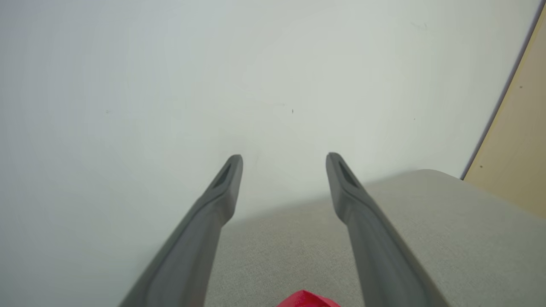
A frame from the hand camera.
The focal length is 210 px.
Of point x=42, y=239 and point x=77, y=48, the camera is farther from point x=42, y=239.
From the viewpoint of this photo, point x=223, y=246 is 33.5 centimeters away.
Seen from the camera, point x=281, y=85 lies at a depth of 38.4 centimeters.
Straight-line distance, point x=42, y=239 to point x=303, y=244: 42.5 centimeters.
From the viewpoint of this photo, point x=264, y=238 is 35.5 centimeters away.
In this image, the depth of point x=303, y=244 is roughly 35.2 centimeters.
